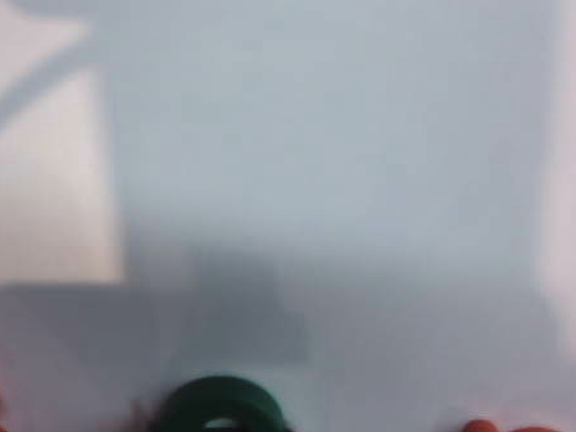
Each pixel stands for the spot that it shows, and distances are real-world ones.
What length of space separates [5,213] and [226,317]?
0.126ft

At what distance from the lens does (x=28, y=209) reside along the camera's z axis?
9.0cm

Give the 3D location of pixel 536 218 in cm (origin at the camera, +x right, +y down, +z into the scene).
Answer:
(3.9, 0.0, 9.4)

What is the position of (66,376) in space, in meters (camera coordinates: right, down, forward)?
(-0.038, 0.027, 0.098)

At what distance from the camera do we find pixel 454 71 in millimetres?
87

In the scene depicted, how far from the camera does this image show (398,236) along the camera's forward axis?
94mm

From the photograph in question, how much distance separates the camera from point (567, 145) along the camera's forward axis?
0.09 m

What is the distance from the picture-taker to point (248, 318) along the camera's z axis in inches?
3.80

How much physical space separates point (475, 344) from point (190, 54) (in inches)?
2.59

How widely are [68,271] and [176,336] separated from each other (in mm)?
20

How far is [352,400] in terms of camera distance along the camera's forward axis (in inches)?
3.99

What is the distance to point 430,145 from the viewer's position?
9.0cm

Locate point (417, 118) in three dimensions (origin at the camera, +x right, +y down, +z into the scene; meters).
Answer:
(0.020, -0.015, 0.089)

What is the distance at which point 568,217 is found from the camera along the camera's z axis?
0.09 metres

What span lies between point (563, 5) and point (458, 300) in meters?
0.05

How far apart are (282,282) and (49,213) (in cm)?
3.9

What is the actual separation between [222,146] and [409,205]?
0.101ft

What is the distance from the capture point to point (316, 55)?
8.6cm
